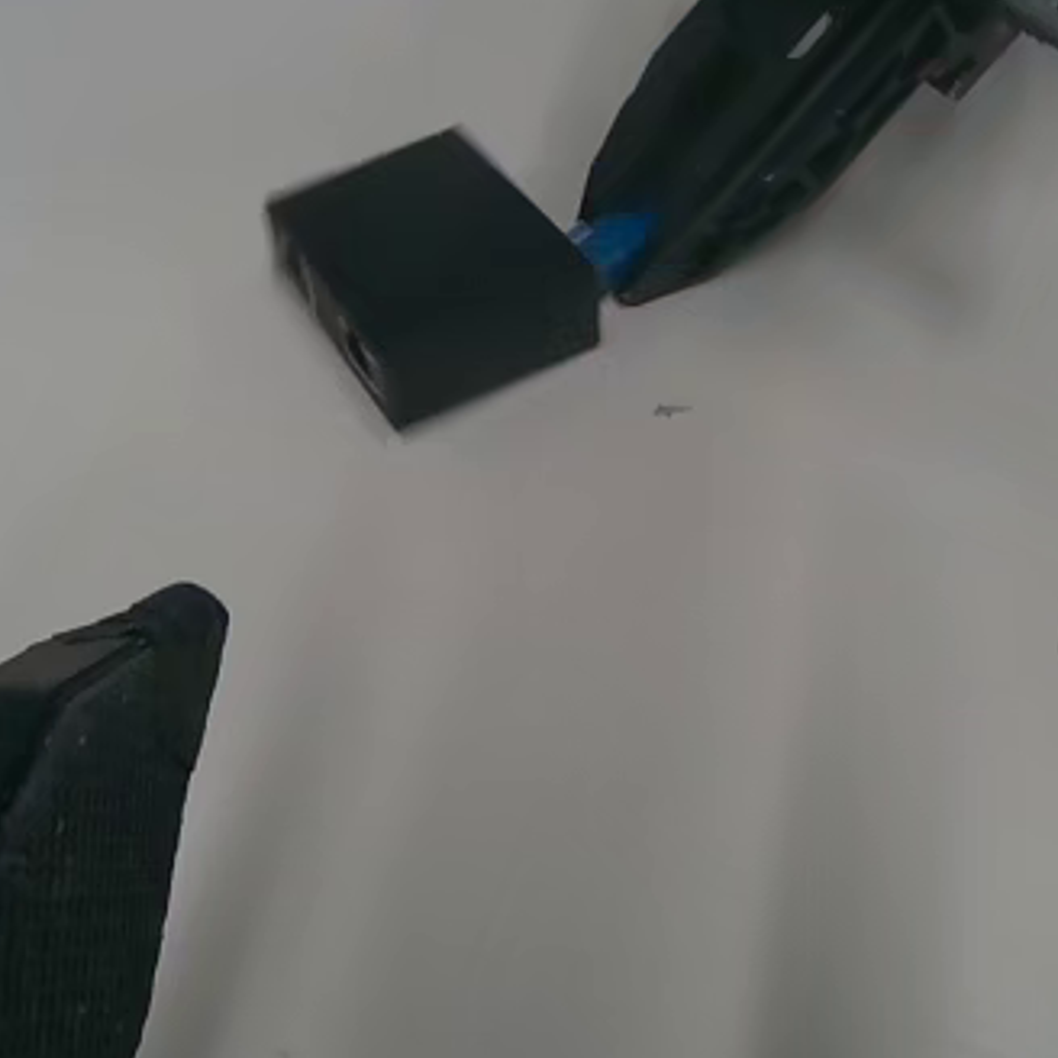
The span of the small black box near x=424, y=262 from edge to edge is 4.6 cm.
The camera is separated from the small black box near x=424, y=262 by 22.9 cm.
